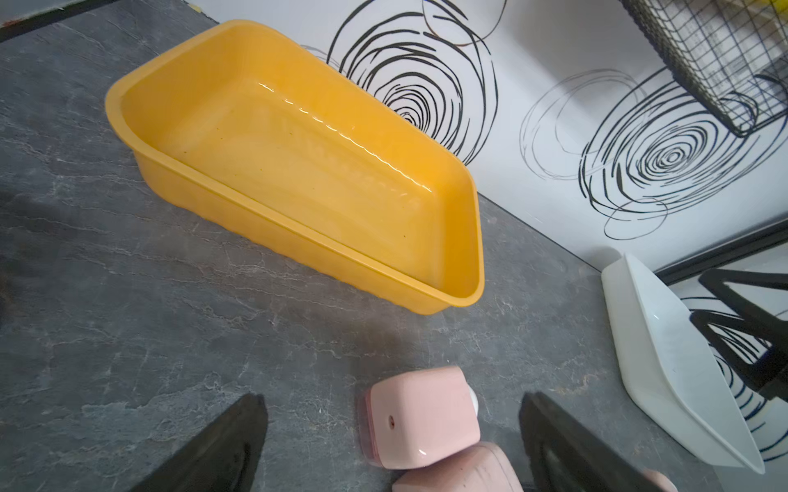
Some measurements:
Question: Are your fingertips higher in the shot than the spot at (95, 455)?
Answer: yes

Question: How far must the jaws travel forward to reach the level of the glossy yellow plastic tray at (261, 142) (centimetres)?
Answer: approximately 28.2 centimetres

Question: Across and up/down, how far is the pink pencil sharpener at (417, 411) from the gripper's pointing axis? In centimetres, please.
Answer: right 1.7 centimetres, then down 8.7 centimetres

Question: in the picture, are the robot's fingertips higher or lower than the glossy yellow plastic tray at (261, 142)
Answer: lower

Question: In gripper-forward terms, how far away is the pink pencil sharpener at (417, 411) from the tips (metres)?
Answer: approximately 0.057 metres

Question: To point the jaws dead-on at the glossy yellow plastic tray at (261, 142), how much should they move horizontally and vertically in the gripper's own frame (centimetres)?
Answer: left 15.4 centimetres, then up 4.5 centimetres

